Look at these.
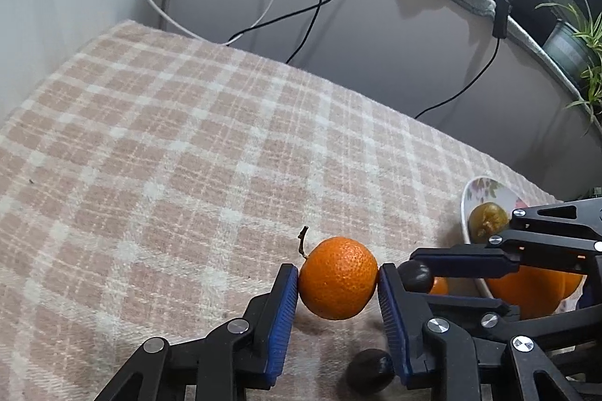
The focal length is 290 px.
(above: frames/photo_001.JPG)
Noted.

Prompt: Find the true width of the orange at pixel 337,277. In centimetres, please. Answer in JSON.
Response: {"value_cm": 3.2}

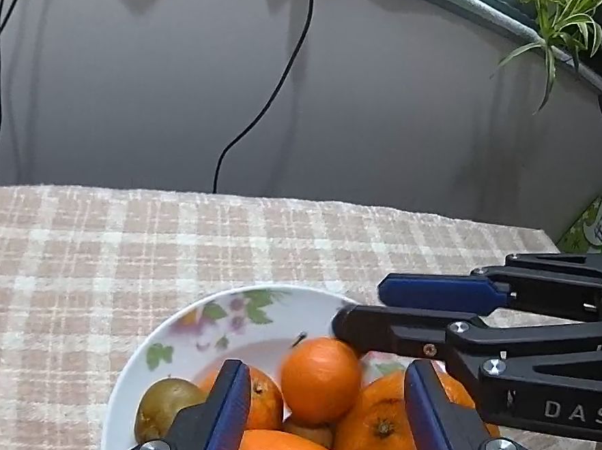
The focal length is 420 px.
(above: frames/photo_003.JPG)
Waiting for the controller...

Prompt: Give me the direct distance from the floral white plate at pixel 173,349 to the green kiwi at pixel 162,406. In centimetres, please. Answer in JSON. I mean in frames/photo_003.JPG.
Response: {"value_cm": 4.2}

